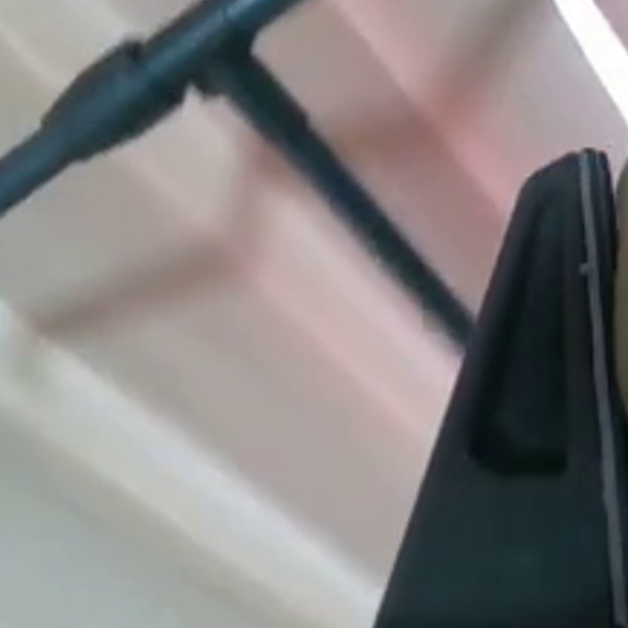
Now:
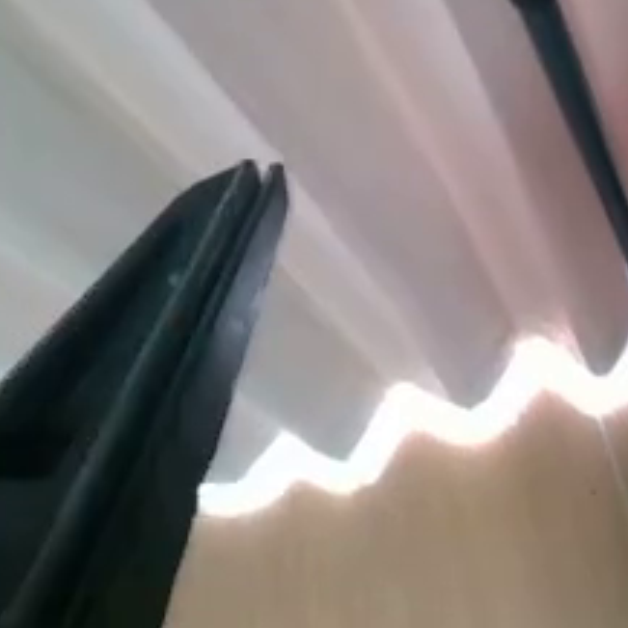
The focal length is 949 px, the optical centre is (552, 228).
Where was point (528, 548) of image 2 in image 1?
out of view
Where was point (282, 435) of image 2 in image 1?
out of view
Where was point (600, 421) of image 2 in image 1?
out of view
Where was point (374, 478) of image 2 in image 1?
out of view
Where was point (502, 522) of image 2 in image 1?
out of view
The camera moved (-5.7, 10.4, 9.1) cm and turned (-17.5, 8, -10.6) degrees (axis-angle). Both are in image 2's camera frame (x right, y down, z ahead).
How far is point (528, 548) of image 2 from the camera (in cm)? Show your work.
Match in image 1: out of view, so can't triangulate
Depth ≈ 114.0 cm
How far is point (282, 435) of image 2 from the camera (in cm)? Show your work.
Match in image 1: out of view, so can't triangulate
Depth ≈ 115.1 cm
